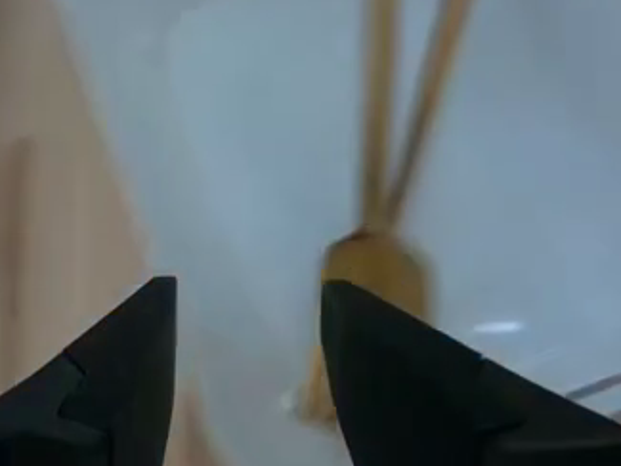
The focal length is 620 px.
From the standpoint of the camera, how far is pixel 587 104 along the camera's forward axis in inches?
8.91

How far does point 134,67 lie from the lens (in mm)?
257

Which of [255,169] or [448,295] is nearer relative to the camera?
[448,295]

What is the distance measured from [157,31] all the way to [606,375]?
0.203 meters

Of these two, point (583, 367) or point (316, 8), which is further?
point (316, 8)

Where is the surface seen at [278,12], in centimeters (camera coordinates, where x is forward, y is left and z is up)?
(25.2, 1.4, 9.1)

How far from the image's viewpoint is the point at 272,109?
243 mm

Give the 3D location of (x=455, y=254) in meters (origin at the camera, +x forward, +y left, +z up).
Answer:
(0.220, -0.047, -0.007)

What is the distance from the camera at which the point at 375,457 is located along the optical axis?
0.285ft

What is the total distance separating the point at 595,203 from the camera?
218 millimetres

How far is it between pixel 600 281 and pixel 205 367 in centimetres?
13.3

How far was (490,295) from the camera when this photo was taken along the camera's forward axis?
21.5 cm

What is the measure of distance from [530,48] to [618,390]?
4.62 inches

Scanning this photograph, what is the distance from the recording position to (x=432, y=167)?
0.751 feet

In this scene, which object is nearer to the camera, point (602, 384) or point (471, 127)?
point (602, 384)

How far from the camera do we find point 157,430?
0.272ft

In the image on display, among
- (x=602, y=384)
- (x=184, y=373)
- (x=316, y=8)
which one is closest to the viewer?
(x=602, y=384)

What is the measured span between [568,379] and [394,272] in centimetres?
6.3

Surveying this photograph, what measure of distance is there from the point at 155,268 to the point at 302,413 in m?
0.077

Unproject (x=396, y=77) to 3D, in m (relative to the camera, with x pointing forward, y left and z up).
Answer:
(0.239, -0.031, 0.058)

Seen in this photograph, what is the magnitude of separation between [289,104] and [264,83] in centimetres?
1.4

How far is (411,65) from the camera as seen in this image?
239 mm

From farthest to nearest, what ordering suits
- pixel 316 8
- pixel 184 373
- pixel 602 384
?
pixel 316 8 > pixel 184 373 > pixel 602 384
